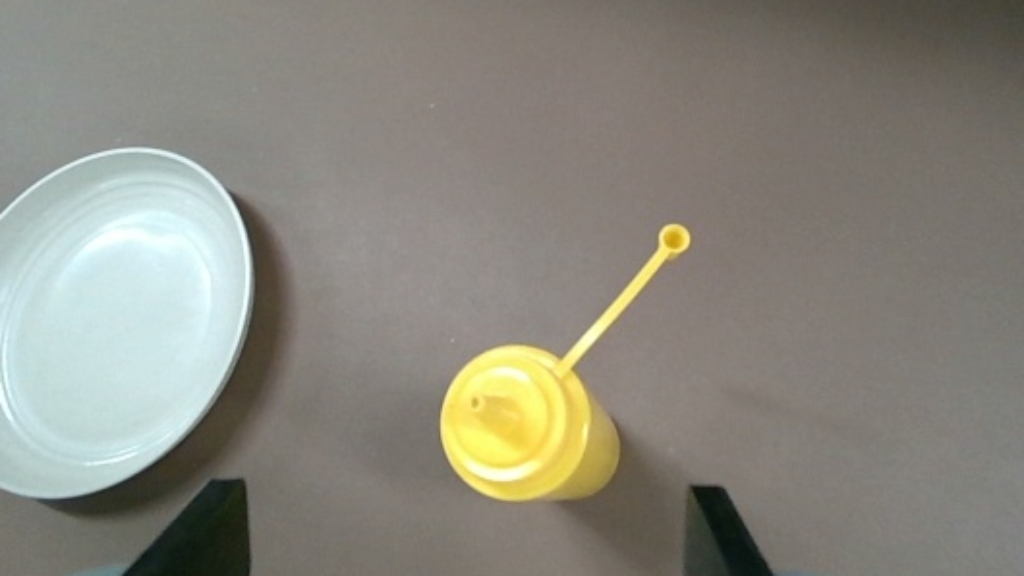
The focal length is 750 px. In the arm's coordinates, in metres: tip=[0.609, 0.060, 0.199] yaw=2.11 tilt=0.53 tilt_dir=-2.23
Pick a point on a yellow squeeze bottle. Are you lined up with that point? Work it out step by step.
Yellow squeeze bottle: at (528, 433)
Spot straight below the gripper: (539, 508)
Offset right in the image ≈ 0.002 m
Offset up in the image ≈ 0.020 m
Image right, in the arm's axes = (cos(yaw), sin(yaw)) = (cos(2.11), sin(2.11)) = (-0.513, 0.858)
Image up, in the arm's axes = (-sin(yaw), cos(yaw)) = (-0.858, -0.513)
Move = offset right * image right + offset up * image up = 0.002 * (-0.513, 0.858) + 0.020 * (-0.858, -0.513) = (-0.018, -0.009) m
Target = tip + move = (0.609, 0.060) + (-0.018, -0.009) = (0.591, 0.051) m
Distance to move = sqrt((-0.018)^2 + (-0.009)^2) = 0.02012 m
Lined up (within 0.02 m)? 0.02012 >= 0.02, so no
